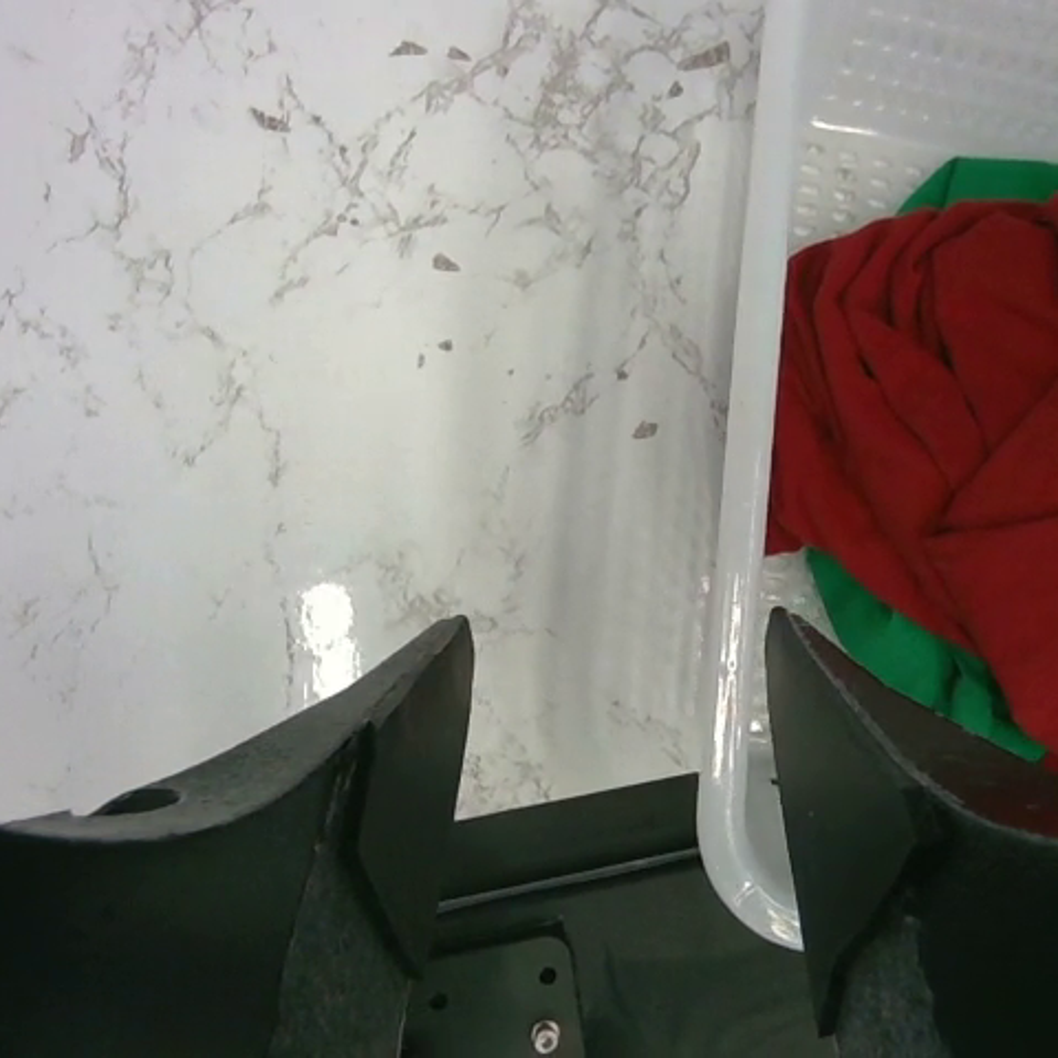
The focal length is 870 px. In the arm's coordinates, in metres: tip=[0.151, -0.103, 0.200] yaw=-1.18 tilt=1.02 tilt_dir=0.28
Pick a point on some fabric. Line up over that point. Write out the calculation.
Fabric: pixel (1045, 428)
Where the gripper would land: (534, 642)
Gap right in the picture ≈ 0.161 m
Gap up in the picture ≈ 0.069 m
Picture right, in the arm's axes = (cos(yaw), sin(yaw)) = (cos(-1.18), sin(-1.18)) = (0.381, -0.925)
Picture up, in the arm's axes = (-sin(yaw), cos(yaw)) = (0.925, 0.381)
Move = gap right * picture right + gap up * picture up = 0.161 * (0.381, -0.925) + 0.069 * (0.925, 0.381) = (0.125, -0.123) m
New position = tip + move = (0.151, -0.103) + (0.125, -0.123) = (0.276, -0.226) m
Length of the move = sqrt(0.125^2 + (-0.123)^2) = 0.175 m
Lined up before moving (within 0.02 m)? 0.175 >= 0.02, so no
